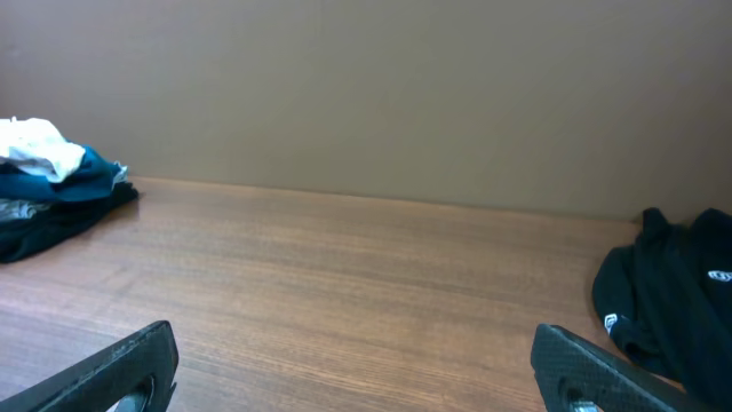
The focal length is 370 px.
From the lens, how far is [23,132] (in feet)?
1.740

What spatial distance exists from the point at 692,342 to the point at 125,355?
423 millimetres

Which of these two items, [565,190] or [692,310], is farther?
[565,190]

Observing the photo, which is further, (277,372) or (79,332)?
(79,332)

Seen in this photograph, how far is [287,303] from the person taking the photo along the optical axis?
1.313 feet

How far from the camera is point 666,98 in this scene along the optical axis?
0.476m

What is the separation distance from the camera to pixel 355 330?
0.364 meters

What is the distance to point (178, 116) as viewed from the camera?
2.250 feet

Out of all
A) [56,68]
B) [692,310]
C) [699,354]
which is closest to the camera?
[699,354]

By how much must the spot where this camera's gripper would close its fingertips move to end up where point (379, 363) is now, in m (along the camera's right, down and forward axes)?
(0.015, 0.106, 0.233)

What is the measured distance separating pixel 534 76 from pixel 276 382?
487 millimetres

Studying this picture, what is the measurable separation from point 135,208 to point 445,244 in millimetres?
508

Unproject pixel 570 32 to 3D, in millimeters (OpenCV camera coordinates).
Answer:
(266, -220, 471)

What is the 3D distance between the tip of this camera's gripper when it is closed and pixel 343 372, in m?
0.250

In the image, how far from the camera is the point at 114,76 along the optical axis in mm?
684

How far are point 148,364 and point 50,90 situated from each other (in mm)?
918

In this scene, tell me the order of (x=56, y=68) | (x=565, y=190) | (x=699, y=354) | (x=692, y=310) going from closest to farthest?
(x=699, y=354) → (x=692, y=310) → (x=565, y=190) → (x=56, y=68)

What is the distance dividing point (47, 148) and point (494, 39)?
2.127 ft

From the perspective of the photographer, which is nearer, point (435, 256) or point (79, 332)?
point (79, 332)

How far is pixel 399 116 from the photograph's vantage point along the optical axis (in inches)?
22.75

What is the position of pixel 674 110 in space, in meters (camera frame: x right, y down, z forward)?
(0.407, -0.123, 0.480)

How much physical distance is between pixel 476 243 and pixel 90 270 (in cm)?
49.8

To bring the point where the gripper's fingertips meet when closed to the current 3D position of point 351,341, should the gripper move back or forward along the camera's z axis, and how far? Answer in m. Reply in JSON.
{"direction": "forward", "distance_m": 0.255}

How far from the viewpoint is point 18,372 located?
319 millimetres

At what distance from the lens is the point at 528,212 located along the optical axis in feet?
1.943

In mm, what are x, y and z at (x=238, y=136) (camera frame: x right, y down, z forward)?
(-224, -123, 670)

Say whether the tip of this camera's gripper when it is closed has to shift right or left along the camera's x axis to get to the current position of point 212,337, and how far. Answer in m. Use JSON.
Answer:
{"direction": "left", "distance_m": 0.145}
